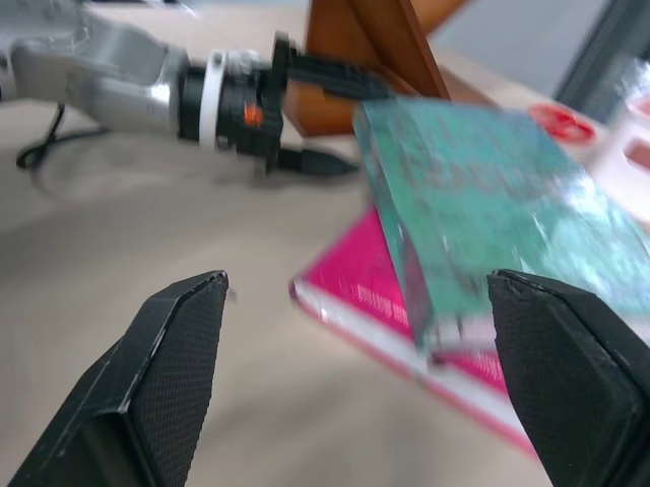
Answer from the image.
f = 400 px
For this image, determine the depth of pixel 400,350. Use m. approximately 0.200 meters
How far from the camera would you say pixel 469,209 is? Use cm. approximately 23.6 centimeters
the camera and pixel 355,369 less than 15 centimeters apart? no
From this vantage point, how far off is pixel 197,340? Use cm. approximately 8.2 centimeters
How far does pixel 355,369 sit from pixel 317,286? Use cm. approximately 4.9 centimeters
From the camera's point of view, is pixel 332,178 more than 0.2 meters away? yes
